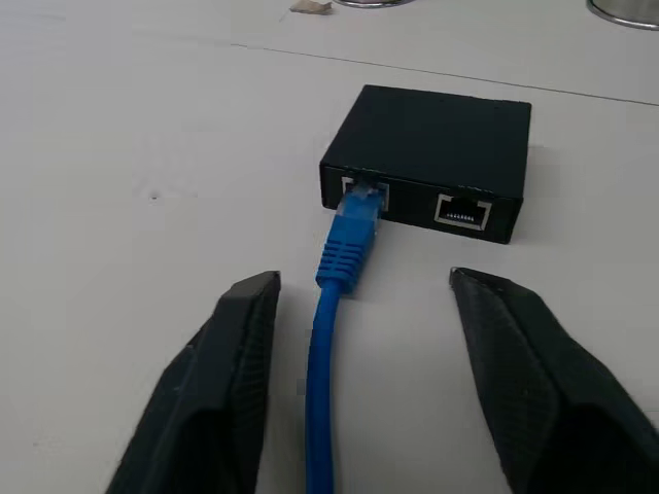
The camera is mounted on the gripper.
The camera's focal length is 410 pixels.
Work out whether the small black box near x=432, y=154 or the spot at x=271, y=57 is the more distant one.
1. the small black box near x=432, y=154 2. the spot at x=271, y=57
2
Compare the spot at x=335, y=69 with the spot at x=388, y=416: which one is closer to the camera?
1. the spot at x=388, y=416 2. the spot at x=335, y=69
1
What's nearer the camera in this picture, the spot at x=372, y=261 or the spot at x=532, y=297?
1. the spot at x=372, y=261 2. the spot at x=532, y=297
2
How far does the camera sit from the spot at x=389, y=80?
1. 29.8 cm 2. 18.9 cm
2
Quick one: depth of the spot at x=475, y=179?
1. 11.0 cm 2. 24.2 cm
1
